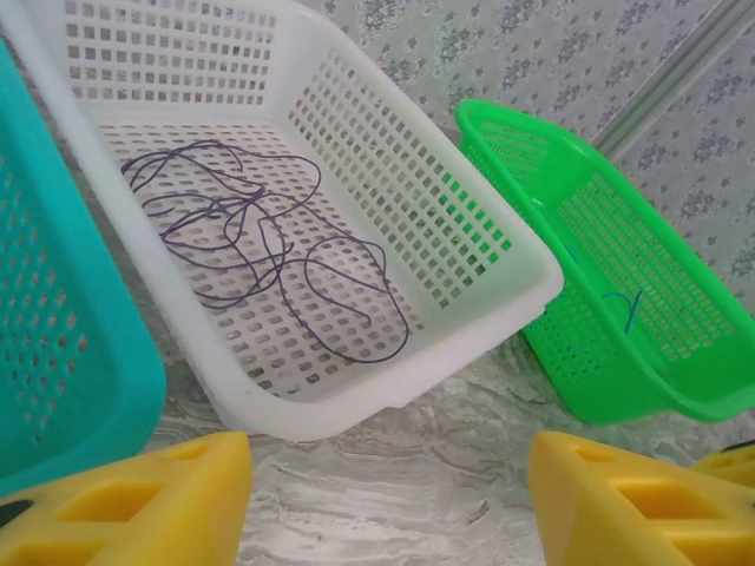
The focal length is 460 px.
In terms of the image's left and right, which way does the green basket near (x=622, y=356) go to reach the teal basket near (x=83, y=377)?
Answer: left
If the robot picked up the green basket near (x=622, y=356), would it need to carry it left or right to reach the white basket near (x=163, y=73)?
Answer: left
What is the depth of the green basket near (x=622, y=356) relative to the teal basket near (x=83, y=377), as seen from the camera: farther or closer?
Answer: farther
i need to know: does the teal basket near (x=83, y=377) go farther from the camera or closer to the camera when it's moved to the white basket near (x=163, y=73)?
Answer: farther
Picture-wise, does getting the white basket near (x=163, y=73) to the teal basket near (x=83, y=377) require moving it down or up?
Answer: down
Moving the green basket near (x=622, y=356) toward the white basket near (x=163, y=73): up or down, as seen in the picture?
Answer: up
